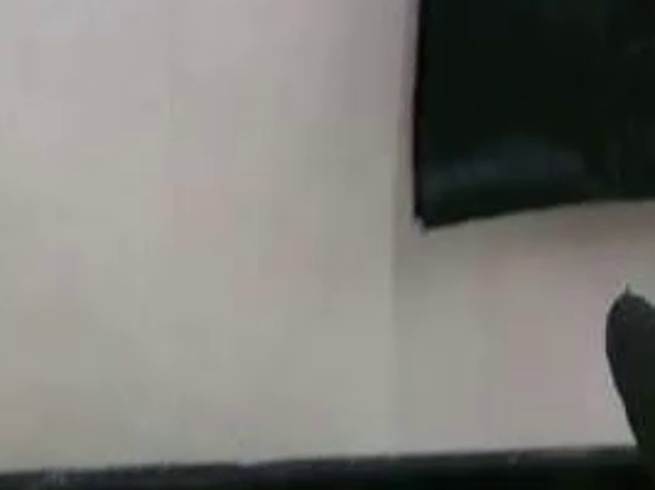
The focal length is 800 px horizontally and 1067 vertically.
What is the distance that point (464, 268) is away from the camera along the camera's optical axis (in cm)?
45.4

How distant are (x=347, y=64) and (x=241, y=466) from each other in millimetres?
207

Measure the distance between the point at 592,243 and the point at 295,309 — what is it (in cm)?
16.5

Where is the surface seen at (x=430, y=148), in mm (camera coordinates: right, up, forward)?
(46, 33, 376)

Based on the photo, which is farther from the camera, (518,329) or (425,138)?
(518,329)

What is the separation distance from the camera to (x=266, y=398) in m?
0.472

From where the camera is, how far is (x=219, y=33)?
1.235ft

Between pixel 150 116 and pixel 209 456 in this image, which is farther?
pixel 209 456

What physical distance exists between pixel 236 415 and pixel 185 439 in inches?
1.37

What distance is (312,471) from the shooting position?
1.630ft

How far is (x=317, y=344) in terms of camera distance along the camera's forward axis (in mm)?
460

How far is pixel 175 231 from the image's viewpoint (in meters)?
0.416

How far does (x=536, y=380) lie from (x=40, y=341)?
29.5cm

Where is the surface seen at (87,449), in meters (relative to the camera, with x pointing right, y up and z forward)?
(-0.149, -0.095, 0.472)

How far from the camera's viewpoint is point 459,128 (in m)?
0.375

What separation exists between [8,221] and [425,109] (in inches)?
8.48

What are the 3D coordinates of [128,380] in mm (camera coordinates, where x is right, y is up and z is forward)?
(-117, -60, 454)

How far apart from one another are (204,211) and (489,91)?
0.484 feet

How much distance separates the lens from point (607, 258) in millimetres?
463

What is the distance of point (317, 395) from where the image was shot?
477mm

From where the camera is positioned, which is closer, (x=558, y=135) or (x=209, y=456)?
(x=558, y=135)
